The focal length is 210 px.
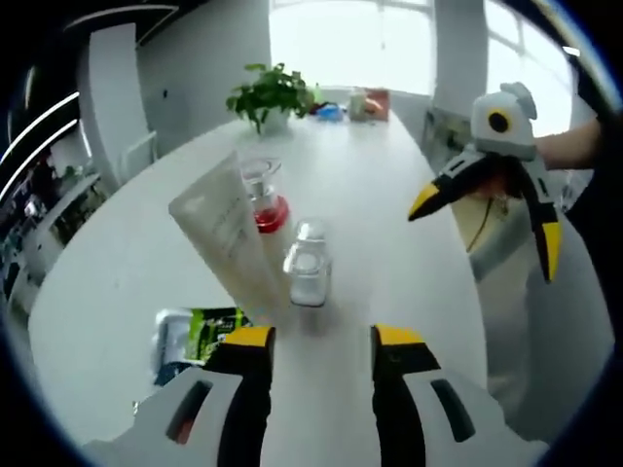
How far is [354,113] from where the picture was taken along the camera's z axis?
3.164 feet

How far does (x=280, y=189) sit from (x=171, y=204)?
0.38 metres

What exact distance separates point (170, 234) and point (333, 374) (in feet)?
1.25

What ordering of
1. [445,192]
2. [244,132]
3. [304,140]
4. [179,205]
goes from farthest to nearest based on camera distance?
[244,132], [304,140], [445,192], [179,205]

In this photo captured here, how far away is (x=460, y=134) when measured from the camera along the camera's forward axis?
61.78 inches

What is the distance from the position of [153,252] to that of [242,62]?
252.5cm

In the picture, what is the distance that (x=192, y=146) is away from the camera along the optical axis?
855mm

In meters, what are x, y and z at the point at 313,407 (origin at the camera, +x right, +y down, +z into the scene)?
(-0.002, 0.170, 0.149)

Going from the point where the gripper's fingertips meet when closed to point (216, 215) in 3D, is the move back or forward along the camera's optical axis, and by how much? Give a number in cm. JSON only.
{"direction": "back", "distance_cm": 2.4}

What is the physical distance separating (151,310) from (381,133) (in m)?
0.94

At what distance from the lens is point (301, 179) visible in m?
0.47

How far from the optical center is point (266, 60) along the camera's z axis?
1687 millimetres

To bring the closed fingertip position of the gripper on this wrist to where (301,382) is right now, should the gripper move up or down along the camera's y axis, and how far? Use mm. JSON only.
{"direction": "down", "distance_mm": 102}

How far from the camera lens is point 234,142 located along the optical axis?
0.78 metres

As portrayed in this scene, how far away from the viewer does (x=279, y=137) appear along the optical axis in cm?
76.8

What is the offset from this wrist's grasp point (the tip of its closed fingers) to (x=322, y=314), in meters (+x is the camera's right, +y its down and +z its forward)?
(0.010, 0.045, 0.105)

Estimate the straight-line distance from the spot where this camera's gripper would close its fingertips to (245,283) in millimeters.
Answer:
49

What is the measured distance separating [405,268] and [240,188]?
0.24 m

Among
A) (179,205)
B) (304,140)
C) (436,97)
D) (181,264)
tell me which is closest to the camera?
(179,205)

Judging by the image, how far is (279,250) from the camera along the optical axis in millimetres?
169

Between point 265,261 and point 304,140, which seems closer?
point 265,261

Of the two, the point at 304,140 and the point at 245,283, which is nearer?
the point at 245,283

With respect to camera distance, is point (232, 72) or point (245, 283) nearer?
point (245, 283)

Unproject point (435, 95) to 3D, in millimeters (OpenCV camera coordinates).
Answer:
(1269, -1457, 1569)

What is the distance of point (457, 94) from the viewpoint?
4.841ft

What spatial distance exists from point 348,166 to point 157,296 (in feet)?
1.69

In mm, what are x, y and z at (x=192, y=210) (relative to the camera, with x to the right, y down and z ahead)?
(-58, -10, 84)
